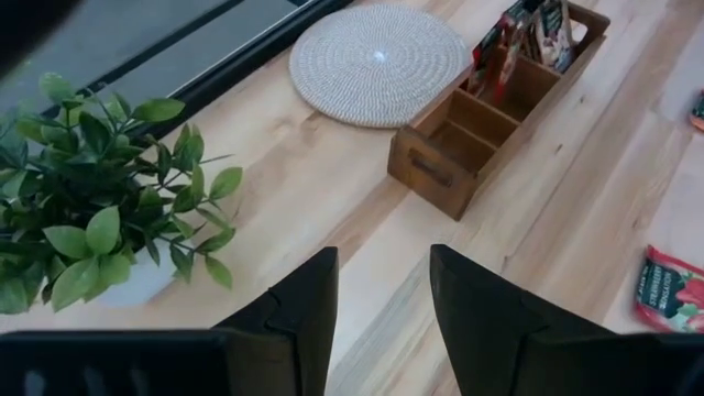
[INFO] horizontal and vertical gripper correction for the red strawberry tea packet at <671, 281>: 23 cm right, 9 cm down.
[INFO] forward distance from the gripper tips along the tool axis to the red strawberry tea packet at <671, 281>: 14 cm.
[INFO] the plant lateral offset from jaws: 15 cm left.
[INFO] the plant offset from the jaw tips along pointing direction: 9 cm.
